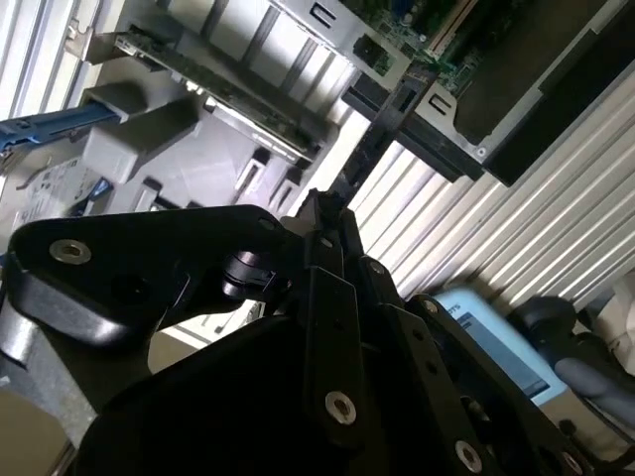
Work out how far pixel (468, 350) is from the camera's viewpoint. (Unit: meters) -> It's about 0.100m away.
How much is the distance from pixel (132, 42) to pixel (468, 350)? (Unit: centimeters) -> approx 27.9cm
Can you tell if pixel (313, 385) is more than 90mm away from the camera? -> No
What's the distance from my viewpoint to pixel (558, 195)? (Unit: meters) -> Pixel (558, 195) sits about 0.391m away.
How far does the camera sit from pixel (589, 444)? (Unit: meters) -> It's about 1.830m away.
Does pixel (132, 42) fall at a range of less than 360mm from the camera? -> Yes
